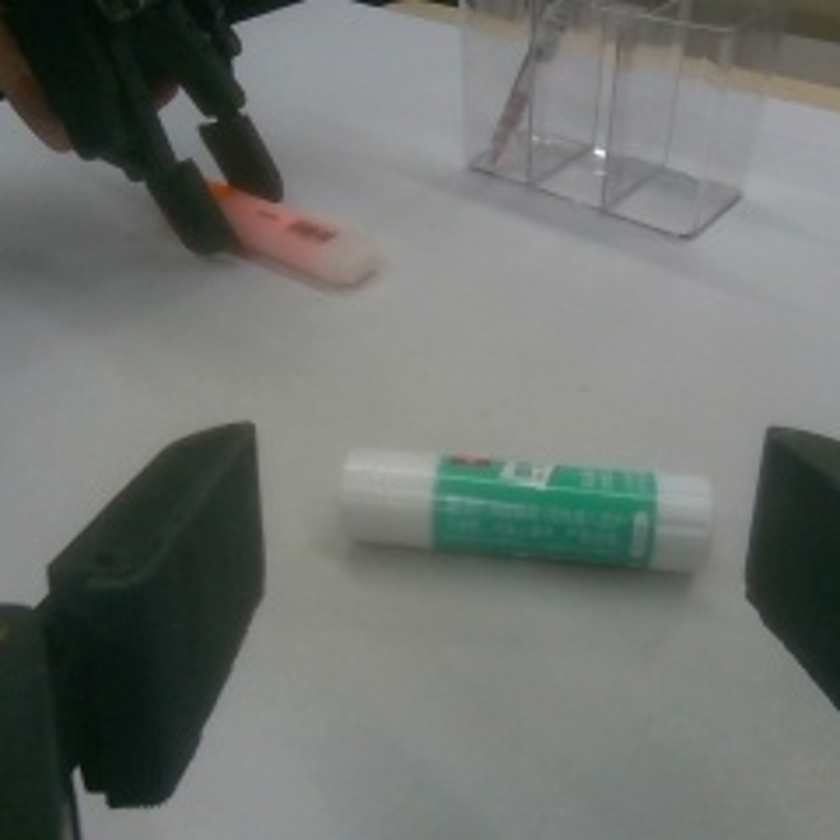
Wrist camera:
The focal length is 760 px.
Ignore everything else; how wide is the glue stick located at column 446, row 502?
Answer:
2.4 centimetres.
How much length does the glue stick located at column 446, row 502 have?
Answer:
9.4 centimetres.
